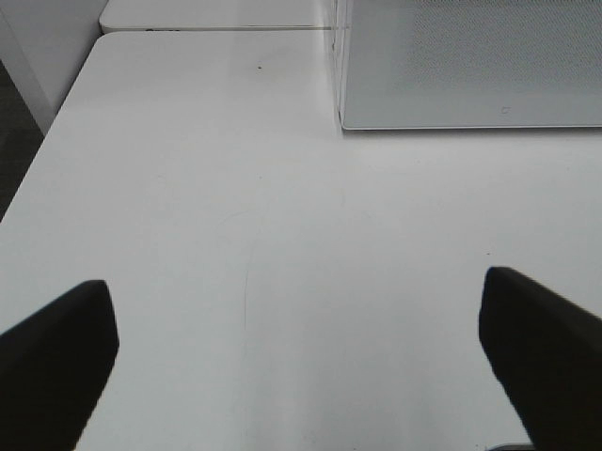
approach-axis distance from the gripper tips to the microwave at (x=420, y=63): 0.380 m
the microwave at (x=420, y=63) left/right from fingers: Right by 0.126 m
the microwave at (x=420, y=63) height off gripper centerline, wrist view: Up by 0.039 m
